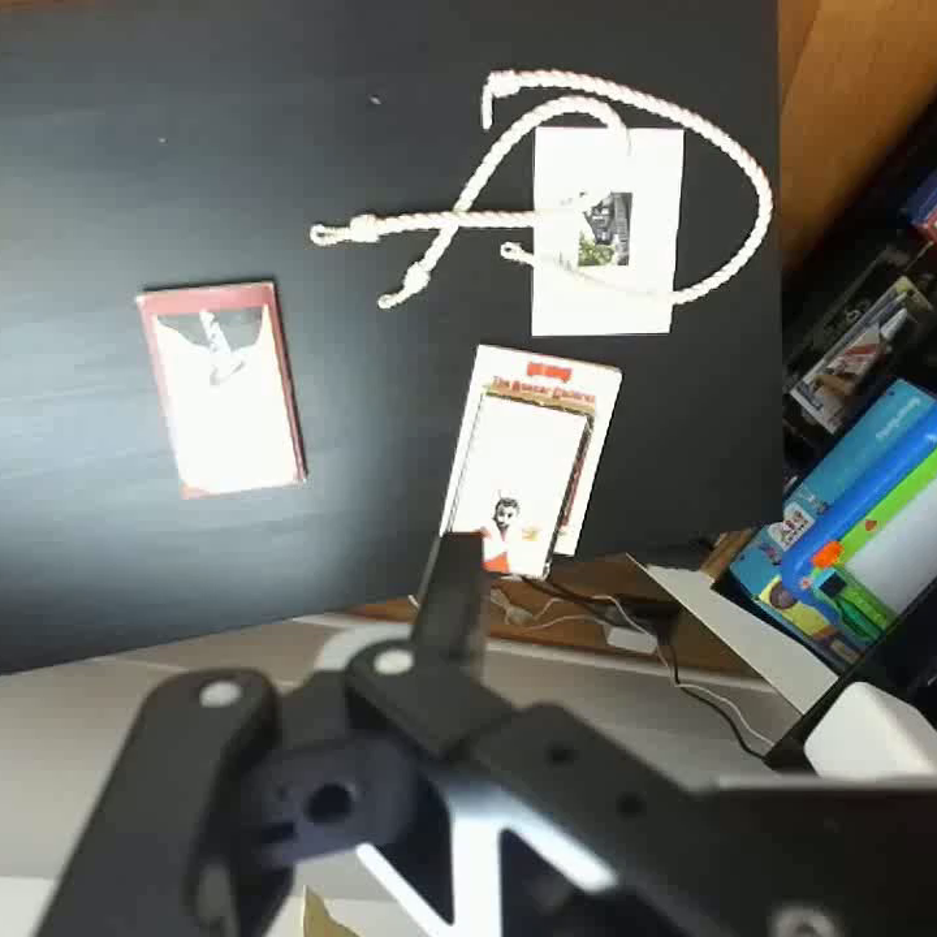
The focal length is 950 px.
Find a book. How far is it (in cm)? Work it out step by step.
Location: (208, 323)
Endpoints: (204, 287), (241, 491)
Size in pixels = √((241 − 204)² + (491 − 287)²) = 207 px
Real size ≈ 18.5 cm
Distance = focal length × real size ÷ size in pixels = 950 × 18.5 ÷ 207 = 84.9 cm
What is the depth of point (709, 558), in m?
1.225
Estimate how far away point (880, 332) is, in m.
1.267
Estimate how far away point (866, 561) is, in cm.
108.1
